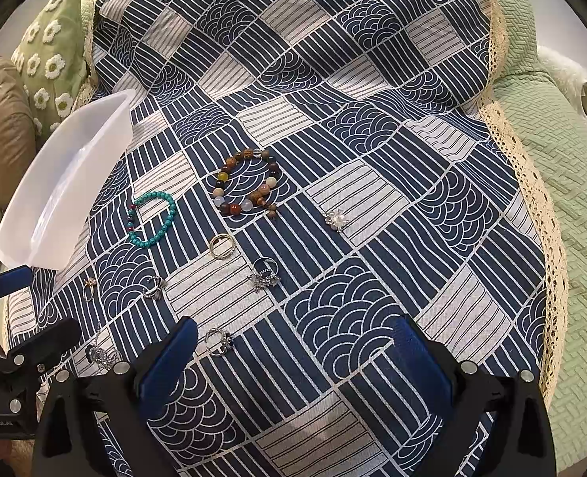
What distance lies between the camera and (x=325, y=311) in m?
0.171

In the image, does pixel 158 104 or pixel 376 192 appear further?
pixel 158 104

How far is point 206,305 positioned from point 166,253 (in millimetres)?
64

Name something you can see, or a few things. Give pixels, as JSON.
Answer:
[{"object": "turquoise bead bracelet", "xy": [152, 219]}, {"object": "white plastic tray", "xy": [57, 189]}, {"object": "gold band", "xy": [222, 245]}, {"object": "pale green quilt", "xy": [564, 182]}, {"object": "multicolour bead bracelet", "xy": [249, 184]}]

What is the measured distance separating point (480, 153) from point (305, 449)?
0.335 m

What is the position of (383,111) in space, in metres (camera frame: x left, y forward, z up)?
(-0.108, 0.251, 0.153)

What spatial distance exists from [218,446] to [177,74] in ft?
1.612

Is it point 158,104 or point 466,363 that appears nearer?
point 466,363

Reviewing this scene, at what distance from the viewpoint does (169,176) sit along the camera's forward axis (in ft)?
0.778

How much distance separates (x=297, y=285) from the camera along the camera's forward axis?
181mm

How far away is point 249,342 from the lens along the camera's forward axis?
16.4cm

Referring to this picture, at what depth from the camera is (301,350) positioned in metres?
0.158

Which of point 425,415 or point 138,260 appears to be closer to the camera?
point 425,415

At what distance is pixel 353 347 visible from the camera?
158 mm

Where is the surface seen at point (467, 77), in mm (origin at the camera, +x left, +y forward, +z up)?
(-245, 221, 232)

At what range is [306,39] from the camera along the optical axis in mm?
259

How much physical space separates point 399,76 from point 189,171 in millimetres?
319

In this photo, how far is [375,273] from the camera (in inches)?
7.15
